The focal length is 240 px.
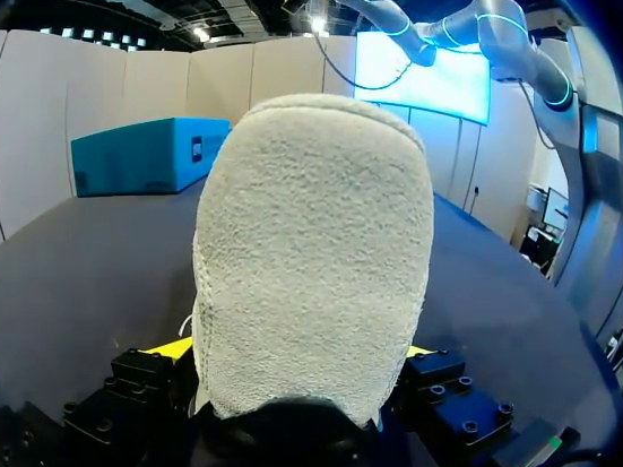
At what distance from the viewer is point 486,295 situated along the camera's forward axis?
0.656ft

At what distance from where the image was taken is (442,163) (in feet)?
5.864

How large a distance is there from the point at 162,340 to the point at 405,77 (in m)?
1.934

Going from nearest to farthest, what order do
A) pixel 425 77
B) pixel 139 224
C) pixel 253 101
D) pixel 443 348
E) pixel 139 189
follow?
pixel 443 348, pixel 139 224, pixel 139 189, pixel 425 77, pixel 253 101

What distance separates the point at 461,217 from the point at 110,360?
0.592 meters

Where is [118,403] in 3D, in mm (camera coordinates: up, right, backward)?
(-47, -53, -37)

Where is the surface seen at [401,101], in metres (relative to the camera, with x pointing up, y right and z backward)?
(0.979, 0.684, -1.486)

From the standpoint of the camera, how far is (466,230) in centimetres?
38.2

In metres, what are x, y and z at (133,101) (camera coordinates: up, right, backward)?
(1.402, -1.745, -1.650)

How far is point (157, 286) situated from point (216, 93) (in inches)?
101.81

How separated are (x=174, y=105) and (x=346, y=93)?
1.810 meters

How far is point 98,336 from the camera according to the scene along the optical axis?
0.100 metres

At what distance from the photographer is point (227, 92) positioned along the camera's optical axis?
6.712 feet

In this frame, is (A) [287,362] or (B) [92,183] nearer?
(A) [287,362]

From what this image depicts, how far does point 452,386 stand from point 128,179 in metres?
0.521

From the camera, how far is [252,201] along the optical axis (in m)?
0.047

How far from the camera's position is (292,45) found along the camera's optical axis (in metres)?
1.791

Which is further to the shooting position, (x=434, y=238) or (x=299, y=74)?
(x=299, y=74)

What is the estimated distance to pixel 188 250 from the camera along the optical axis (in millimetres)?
217

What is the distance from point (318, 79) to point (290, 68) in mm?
299

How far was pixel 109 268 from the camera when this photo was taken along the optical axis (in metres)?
0.166

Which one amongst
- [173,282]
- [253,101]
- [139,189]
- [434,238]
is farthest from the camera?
[253,101]

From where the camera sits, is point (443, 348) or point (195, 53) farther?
point (195, 53)
